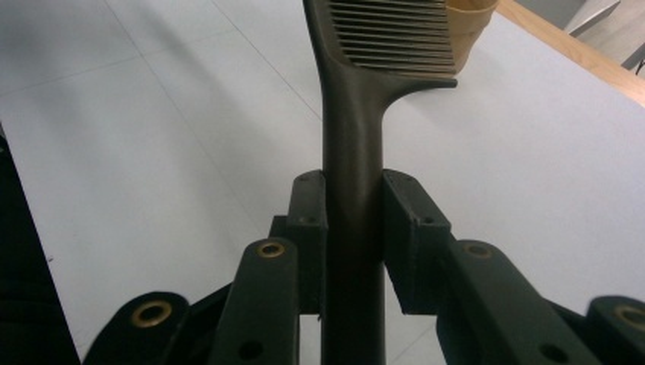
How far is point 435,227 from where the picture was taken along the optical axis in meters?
0.071

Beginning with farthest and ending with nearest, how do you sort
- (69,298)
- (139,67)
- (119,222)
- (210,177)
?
(139,67)
(210,177)
(119,222)
(69,298)

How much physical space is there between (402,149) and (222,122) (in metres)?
0.143

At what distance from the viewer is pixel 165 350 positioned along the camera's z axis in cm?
5.2

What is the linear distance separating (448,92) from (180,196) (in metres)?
0.251

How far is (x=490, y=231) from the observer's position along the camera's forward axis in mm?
232

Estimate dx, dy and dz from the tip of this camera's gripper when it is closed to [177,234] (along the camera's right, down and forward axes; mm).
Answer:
(-98, 26, 91)

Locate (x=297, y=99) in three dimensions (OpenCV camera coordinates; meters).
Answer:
(-0.021, -0.070, 0.281)

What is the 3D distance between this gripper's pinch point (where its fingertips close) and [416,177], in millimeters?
152

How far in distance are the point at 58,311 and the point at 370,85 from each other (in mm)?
201

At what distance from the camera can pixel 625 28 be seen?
1.735 metres

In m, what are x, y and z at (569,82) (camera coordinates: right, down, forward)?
(0.259, -0.104, 0.343)

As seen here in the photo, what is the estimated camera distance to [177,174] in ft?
0.743

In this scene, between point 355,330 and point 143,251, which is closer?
point 355,330

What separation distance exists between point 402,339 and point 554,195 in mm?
173

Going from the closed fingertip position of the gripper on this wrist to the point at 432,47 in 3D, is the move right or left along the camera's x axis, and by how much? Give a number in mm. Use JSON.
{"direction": "right", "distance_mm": 23}

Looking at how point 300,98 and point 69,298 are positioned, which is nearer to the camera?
point 69,298

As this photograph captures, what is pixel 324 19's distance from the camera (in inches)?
3.65

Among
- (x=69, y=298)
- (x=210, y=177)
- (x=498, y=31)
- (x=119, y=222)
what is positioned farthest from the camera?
(x=498, y=31)

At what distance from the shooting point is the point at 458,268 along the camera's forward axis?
6.5 cm

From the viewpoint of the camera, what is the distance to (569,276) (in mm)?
221

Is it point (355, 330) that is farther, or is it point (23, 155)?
point (23, 155)

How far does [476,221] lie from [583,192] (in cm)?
10.4

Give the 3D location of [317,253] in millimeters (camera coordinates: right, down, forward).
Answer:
(-1, 15, 72)

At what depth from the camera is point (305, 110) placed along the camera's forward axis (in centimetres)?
27.5

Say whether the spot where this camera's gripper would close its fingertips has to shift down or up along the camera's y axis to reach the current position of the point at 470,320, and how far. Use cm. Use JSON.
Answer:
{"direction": "down", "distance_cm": 1.7}

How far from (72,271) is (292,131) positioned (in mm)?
166
